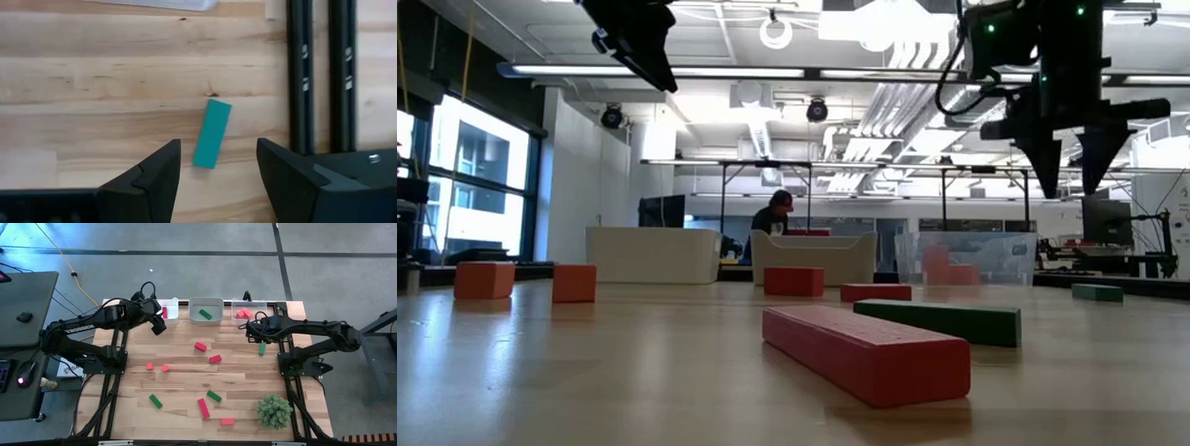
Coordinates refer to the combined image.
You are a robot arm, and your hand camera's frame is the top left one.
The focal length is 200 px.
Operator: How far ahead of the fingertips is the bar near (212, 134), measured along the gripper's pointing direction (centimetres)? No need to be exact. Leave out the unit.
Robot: 10
